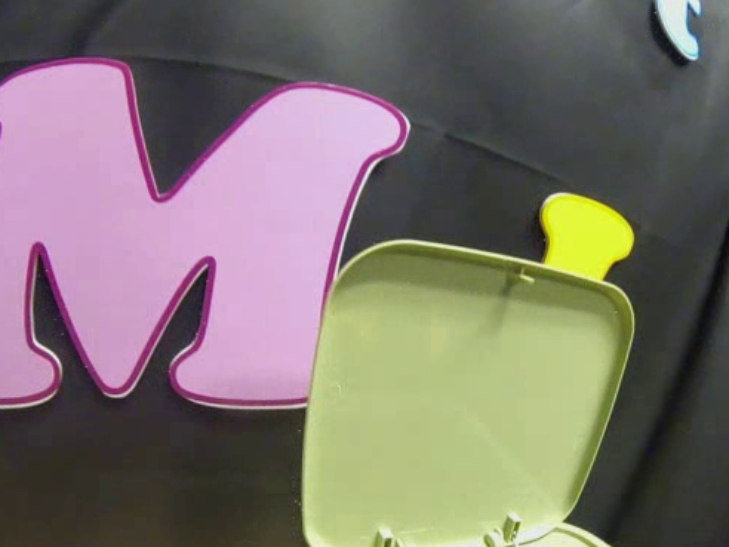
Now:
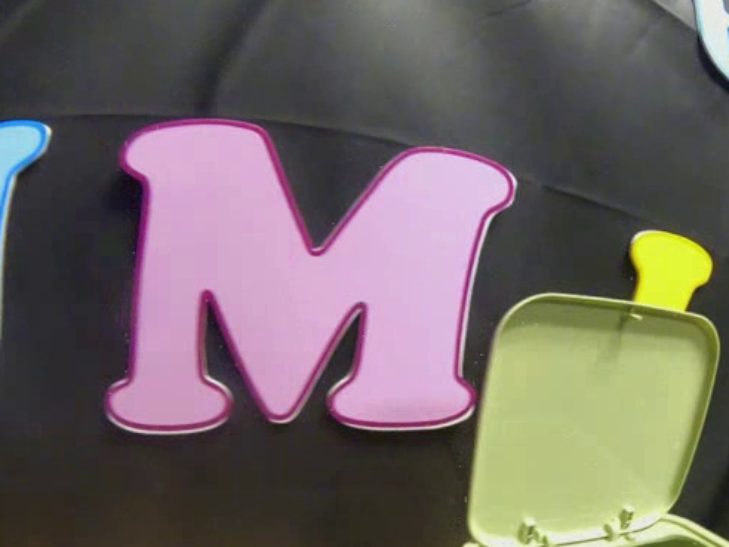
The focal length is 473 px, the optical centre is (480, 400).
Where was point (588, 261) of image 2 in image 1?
[489, 223]
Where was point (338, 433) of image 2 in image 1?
[187, 411]
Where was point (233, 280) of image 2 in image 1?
[67, 231]
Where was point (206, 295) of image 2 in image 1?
[37, 248]
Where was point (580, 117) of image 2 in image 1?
[498, 65]
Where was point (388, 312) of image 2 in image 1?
[240, 268]
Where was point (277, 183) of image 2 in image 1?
[130, 122]
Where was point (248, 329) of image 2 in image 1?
[79, 287]
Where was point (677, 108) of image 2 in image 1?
[615, 71]
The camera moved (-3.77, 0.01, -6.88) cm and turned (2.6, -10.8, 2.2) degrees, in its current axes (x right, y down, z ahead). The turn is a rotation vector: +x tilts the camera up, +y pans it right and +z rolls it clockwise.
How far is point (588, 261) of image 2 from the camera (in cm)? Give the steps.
In image 1: (489, 223)
Lens distortion: too large to triangulate
Depth ≈ 48.8 cm
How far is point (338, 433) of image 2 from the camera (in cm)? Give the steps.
In image 1: (187, 411)
Lens distortion: too large to triangulate
Depth ≈ 44.0 cm
